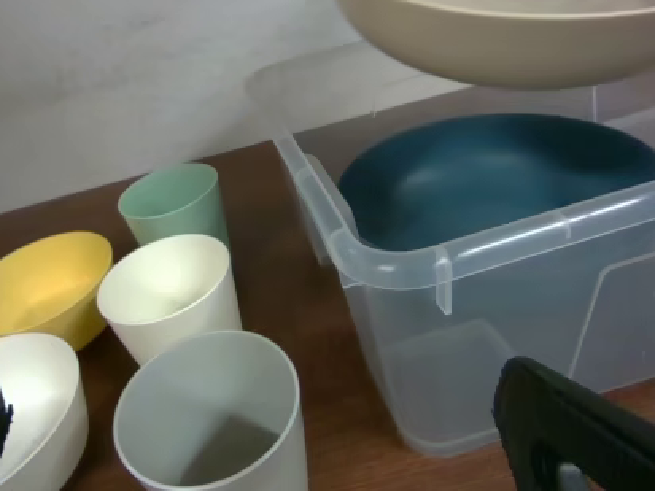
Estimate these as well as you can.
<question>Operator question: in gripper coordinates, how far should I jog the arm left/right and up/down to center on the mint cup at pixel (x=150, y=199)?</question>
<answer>Aligning the claw with the mint cup at pixel (x=150, y=199) in the gripper frame takes 8.1 cm left and 9.7 cm down.</answer>
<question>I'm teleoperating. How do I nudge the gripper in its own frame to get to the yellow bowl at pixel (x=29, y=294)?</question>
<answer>Go 18.9 cm left, 18.3 cm down and 28.2 cm forward.</answer>
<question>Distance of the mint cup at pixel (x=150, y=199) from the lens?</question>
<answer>It's about 39.6 cm away.</answer>
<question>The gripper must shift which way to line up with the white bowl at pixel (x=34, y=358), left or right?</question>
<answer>Left.</answer>
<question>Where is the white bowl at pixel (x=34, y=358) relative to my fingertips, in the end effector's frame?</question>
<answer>Using the gripper's own axes, the move from the fingertips to the white bowl at pixel (x=34, y=358) is 14.1 cm left, 15.8 cm down and 17.9 cm forward.</answer>
